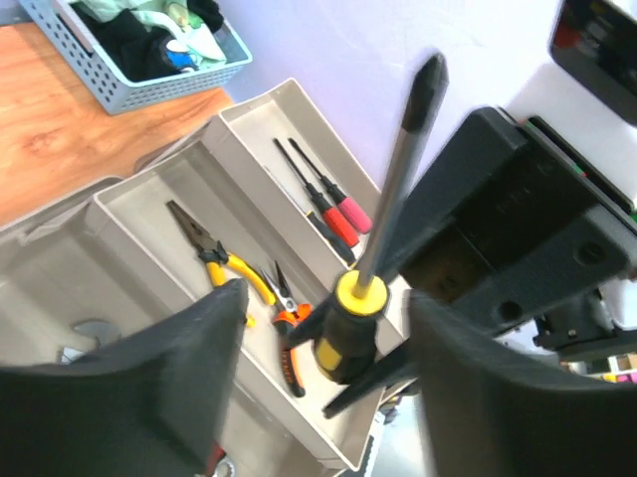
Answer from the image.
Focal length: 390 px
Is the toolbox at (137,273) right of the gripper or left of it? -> left
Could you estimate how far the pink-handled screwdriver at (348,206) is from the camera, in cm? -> 52.0 centimetres
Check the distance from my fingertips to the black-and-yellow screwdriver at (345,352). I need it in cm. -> 2.7 centimetres
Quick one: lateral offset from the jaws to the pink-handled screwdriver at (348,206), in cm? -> right 2.6 centimetres
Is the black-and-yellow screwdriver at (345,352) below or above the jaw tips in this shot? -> below
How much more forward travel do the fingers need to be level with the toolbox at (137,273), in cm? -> 12.9 centimetres
